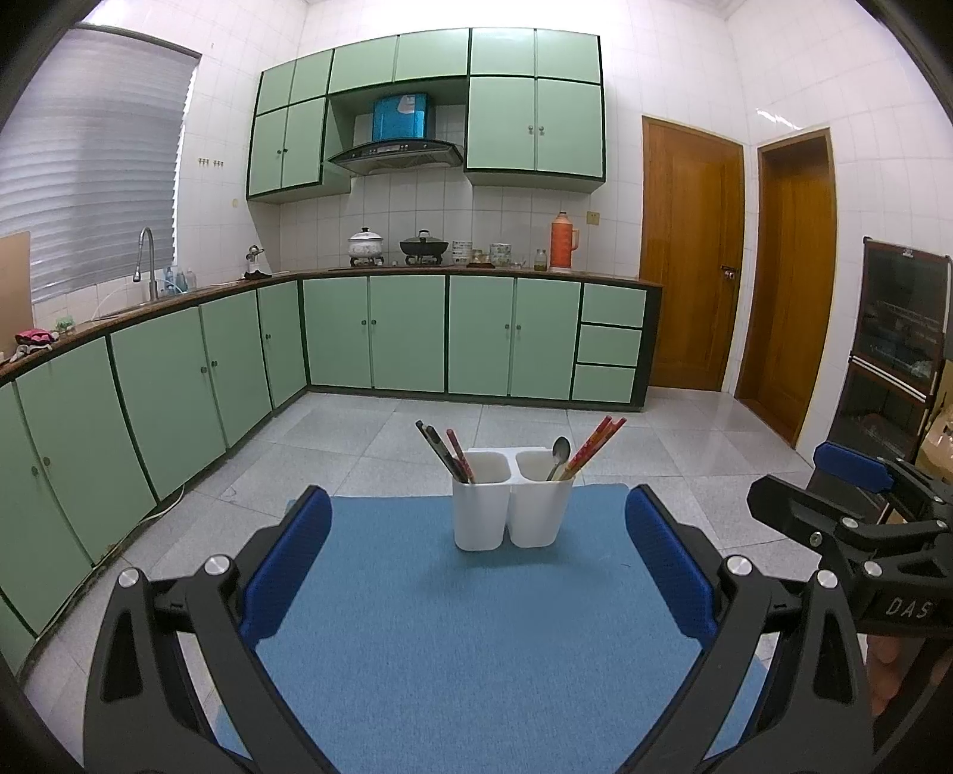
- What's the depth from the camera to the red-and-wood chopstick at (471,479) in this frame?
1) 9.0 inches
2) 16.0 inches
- 2
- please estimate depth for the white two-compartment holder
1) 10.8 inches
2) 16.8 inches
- 2
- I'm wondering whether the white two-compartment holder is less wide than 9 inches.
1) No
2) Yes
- 2
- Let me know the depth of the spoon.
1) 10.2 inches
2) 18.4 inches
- 2
